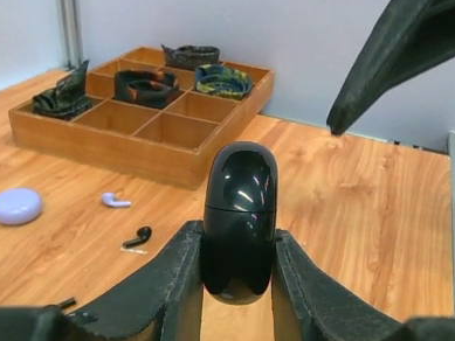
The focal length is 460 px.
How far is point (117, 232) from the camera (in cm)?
46.2
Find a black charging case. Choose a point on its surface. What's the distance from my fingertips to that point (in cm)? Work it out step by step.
Where the fingertips would meet: pixel (237, 235), depth ≈ 14.9 cm
Black charging case: pixel (239, 221), depth ≈ 11.9 cm
Ahead = object depth - fingertip depth = 11.9 - 14.9 = -3.0 cm
Right of the fingertips ≈ 0.1 cm
Down from the fingertips ≈ -0.7 cm
Total distance = √(ahead² + right² + down²) = √((-3.0)² + 0.1² + (-0.7)²) = 3.1 cm
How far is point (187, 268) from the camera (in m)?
0.103
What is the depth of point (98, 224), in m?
0.471
